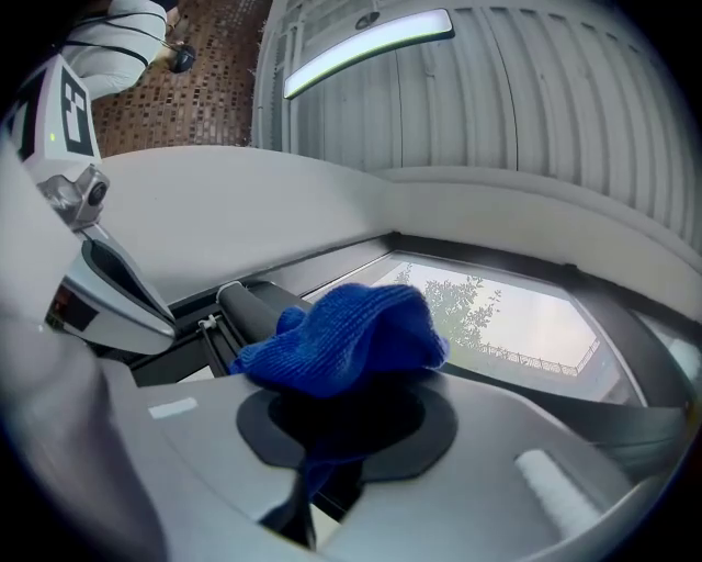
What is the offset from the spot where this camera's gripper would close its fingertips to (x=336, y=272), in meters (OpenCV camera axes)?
(-0.044, -0.063, 0.433)

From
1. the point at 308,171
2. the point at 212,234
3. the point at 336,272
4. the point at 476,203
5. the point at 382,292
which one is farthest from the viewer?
the point at 476,203

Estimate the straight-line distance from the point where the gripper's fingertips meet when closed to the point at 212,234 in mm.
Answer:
333

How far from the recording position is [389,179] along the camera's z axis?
36.56 inches

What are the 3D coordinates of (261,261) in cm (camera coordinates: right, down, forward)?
(-21.2, -3.3, 36.0)

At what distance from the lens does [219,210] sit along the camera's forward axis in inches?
10.29

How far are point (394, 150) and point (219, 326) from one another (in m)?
1.332

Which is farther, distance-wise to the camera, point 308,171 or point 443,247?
point 443,247

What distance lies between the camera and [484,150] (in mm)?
672

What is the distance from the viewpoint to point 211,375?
19.0cm

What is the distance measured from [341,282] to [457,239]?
644 millimetres

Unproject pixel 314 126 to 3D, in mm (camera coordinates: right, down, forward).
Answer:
(-360, -1434, 1248)

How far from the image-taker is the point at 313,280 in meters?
0.464

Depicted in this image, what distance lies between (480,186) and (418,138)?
57.4cm

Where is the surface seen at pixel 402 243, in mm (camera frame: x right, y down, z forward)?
(286, -186, 907)

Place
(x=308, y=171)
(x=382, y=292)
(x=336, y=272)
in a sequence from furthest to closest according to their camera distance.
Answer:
(x=336, y=272) > (x=308, y=171) > (x=382, y=292)

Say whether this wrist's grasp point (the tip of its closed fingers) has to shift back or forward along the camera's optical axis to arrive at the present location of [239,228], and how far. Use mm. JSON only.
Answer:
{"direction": "forward", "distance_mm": 197}

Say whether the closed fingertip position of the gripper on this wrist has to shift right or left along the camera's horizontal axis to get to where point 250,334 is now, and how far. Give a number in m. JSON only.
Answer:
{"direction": "left", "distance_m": 0.113}

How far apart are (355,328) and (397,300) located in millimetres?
20

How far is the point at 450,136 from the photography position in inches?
29.50

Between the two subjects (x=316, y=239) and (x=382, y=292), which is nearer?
(x=382, y=292)

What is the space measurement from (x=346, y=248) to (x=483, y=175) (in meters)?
0.810

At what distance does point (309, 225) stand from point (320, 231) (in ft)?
0.149

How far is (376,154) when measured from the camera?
1061mm

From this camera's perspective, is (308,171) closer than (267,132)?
Yes

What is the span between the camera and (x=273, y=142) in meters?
1.328

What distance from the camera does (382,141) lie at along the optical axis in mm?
998
